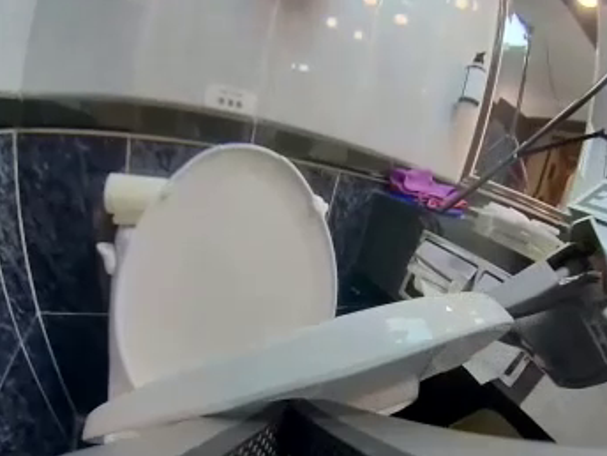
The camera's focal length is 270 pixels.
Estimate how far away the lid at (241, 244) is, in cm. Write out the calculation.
Physical span ≈ 32.1 cm
Edge pixels: (116, 287), (324, 217)
Span in pixels = √((324 − 116)² + (287 − 217)²) = 219 px
Depth = focal length × physical span ÷ span in pixels = 270 × 32.1 ÷ 219 = 39.6 cm
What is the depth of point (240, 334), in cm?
41.9
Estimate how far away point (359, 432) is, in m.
0.077
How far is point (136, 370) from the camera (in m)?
0.354
